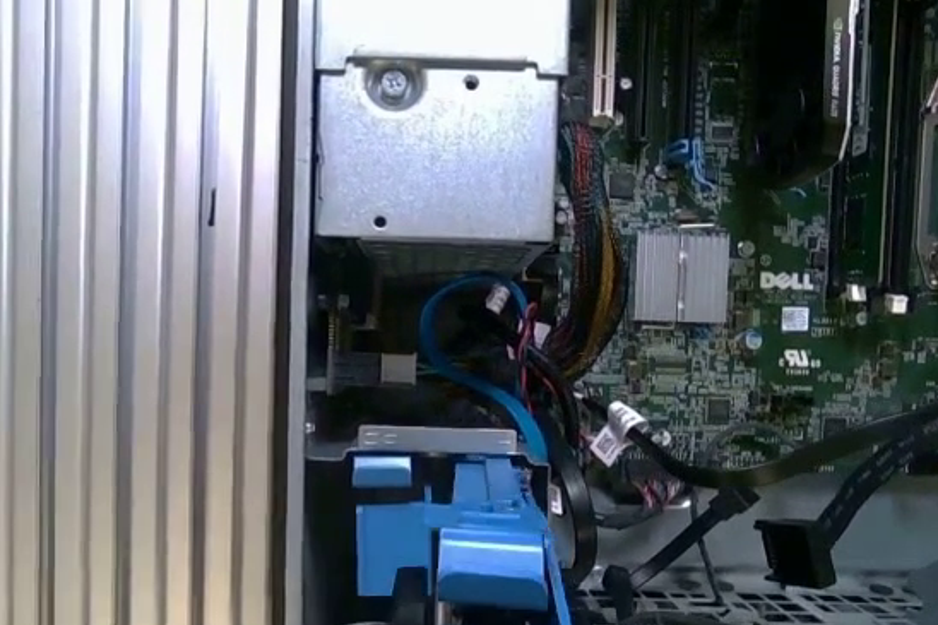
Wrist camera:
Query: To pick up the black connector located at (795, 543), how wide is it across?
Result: 1.3 cm
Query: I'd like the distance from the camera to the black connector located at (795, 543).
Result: 14.5 cm
